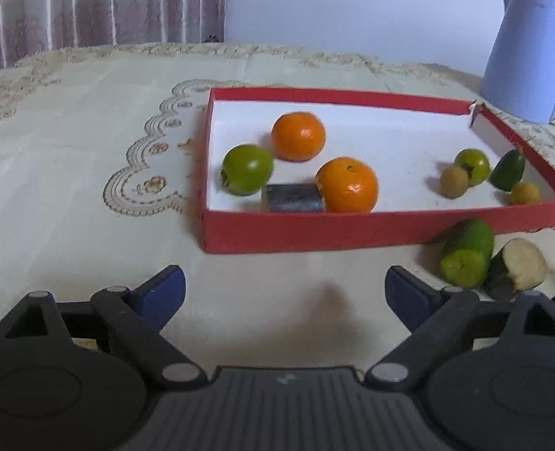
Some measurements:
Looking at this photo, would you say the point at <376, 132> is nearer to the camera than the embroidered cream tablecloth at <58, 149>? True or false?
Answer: false
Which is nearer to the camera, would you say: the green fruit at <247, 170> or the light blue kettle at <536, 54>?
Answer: green fruit
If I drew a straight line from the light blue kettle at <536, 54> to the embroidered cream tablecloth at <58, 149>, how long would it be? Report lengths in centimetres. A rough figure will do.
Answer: 66
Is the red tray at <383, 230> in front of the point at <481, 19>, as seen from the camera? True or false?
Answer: true
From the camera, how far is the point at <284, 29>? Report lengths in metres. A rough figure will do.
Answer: 1.13
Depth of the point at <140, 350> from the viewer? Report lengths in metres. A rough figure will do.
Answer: 0.07
